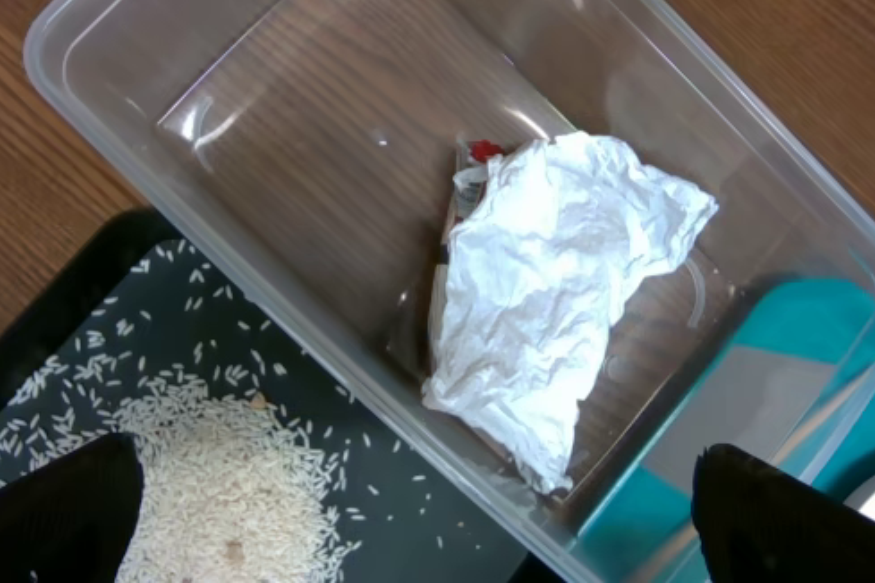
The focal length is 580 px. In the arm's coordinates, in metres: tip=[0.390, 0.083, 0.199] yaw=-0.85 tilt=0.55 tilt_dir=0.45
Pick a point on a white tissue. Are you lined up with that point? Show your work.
White tissue: at (584, 224)
Going straight down, the gripper lands at: (366, 378)
Gap right in the image ≈ 0.106 m
Gap up in the image ≈ 0.064 m
Image right, in the arm's axes = (cos(yaw), sin(yaw)) = (cos(-0.85), sin(-0.85)) = (0.660, -0.751)
Image up, in the arm's axes = (-sin(yaw), cos(yaw)) = (0.751, 0.660)
Move = gap right × image right + gap up × image up = 0.106 × (0.660, -0.751) + 0.064 × (0.751, 0.660) = (0.118, -0.037) m
New position = tip + move = (0.390, 0.083) + (0.118, -0.037) = (0.508, 0.046) m
Length of the move = √(0.118² + (-0.037)²) = 0.124 m
Lined up (within 0.02 m)? 0.124 ≥ 0.02, so no
